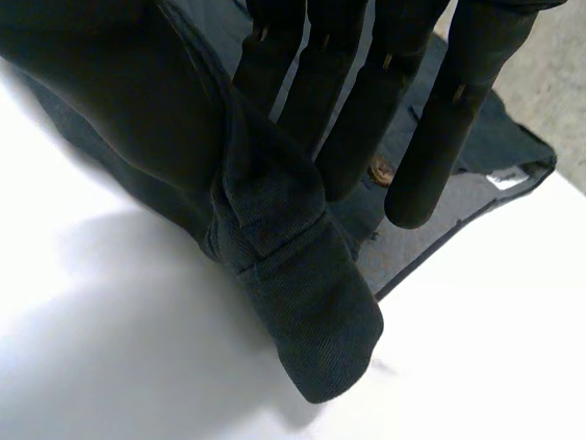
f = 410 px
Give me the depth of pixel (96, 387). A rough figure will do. About 16 centimetres.
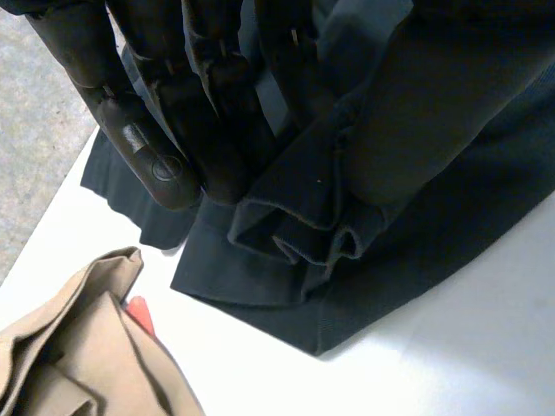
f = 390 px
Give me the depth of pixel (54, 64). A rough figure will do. About 51 centimetres.
